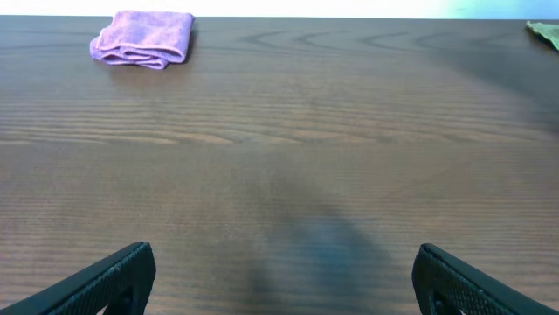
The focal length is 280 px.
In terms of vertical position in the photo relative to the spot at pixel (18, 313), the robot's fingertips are further up.
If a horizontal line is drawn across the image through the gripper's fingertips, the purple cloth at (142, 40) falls above it.
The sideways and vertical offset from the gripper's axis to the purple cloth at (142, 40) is 199 mm to the left and 46 mm up.
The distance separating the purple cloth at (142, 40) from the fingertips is 416 mm.
